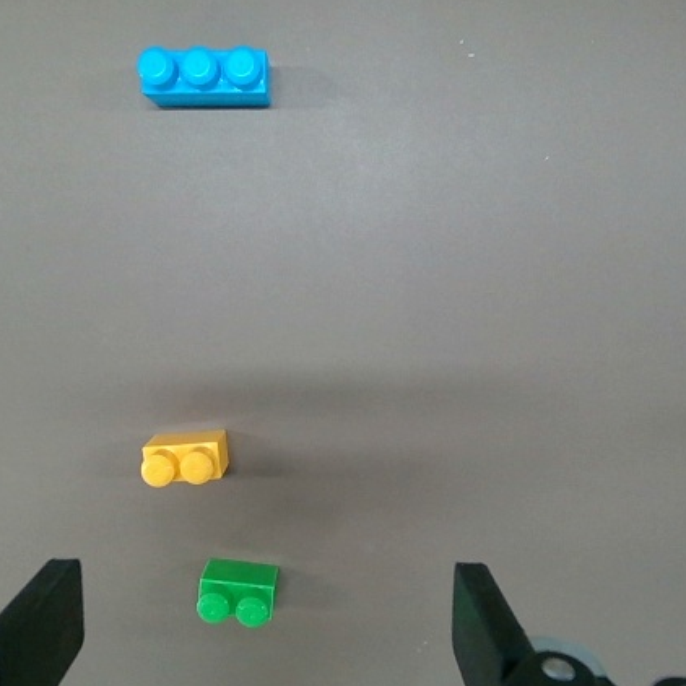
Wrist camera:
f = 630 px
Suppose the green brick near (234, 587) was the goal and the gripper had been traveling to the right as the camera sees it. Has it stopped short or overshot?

overshot

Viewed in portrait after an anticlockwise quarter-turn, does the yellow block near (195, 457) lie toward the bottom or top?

bottom

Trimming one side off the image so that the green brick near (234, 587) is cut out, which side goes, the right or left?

left

